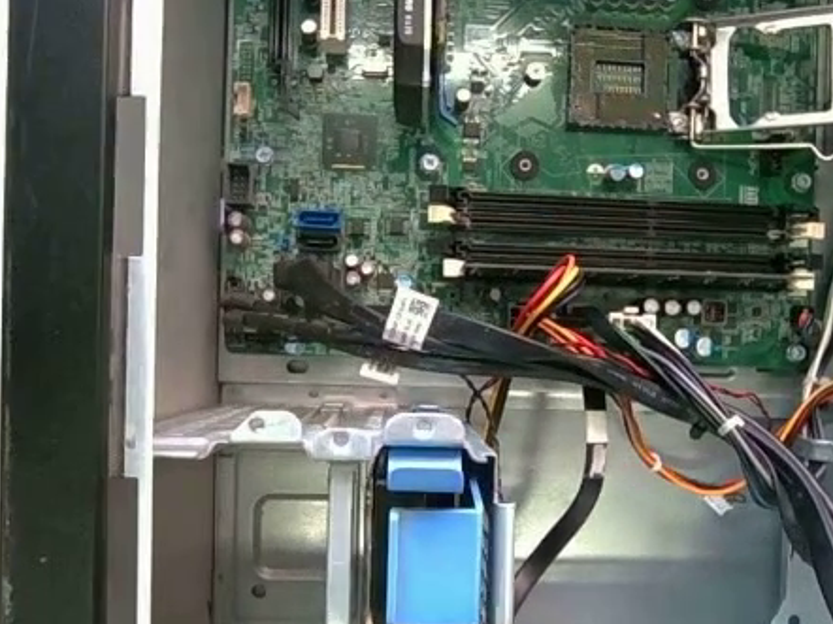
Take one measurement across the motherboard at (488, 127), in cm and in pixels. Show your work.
Real span ≈ 23.1 cm
Endpoints: (226, 119), (797, 138)
Apparent span = √((797 - 226)² + (138 - 119)²) = 571 px
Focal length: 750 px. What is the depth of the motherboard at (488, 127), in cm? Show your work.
Distance = focal length × real span / apparent span = 750 × 23.1 / 571 = 30.3 cm
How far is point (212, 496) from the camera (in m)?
0.309
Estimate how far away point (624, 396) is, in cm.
25.5
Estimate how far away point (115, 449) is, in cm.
14.9
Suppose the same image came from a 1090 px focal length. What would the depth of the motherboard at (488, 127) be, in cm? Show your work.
Distance = focal length × real span / apparent span = 1090 × 23.1 / 571 = 44.1 cm
